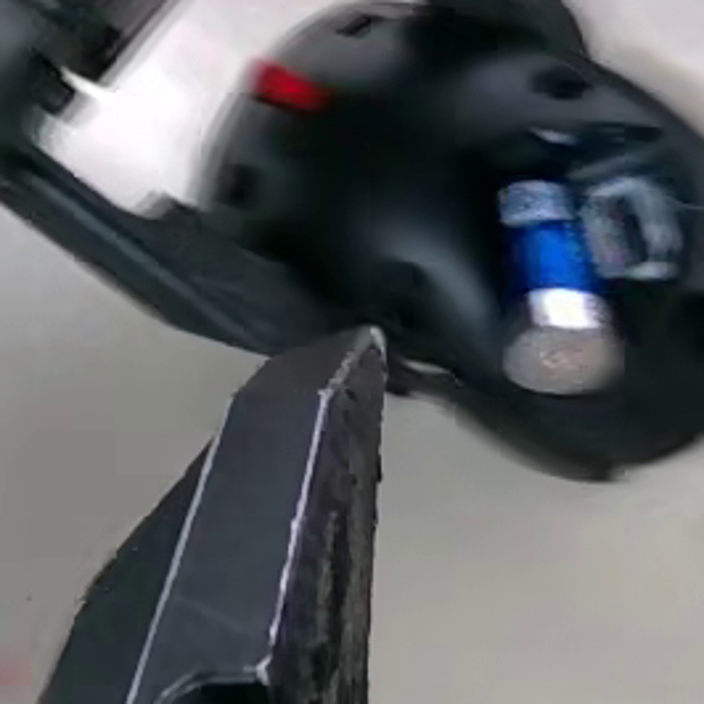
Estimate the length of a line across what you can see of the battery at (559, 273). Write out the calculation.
Real size: about 3.1 cm
Edge pixels: (556, 182), (563, 391)
Size in the image = sqrt((563 - 556)^2 + (391 - 182)^2) = 209 px
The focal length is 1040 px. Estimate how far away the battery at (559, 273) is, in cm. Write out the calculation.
Distance from the camera = focal length * real size / size in the image = 1040 * 3.1 / 209 = 15.4 cm
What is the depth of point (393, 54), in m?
0.177
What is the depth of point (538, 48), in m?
0.176
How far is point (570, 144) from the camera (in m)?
0.159
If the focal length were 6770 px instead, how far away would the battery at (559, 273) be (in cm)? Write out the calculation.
Distance from the camera = focal length * real size / size in the image = 6770 * 3.1 / 209 = 100.4 cm
